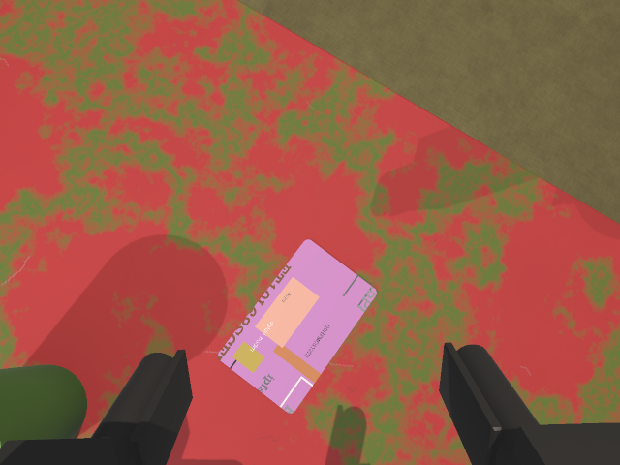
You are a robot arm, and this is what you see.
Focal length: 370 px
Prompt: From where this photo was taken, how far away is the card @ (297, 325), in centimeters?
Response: Roughly 21.8 centimeters.

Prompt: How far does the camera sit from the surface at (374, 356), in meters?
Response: 0.218 meters from the camera.

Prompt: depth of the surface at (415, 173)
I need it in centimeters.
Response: About 23.7 centimeters from the camera.

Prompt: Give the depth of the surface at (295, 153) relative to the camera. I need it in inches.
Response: Roughly 9.2 inches from the viewpoint.

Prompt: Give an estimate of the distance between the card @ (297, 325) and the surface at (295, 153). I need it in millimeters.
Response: About 105 millimeters apart.

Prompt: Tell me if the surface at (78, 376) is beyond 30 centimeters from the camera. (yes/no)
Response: No

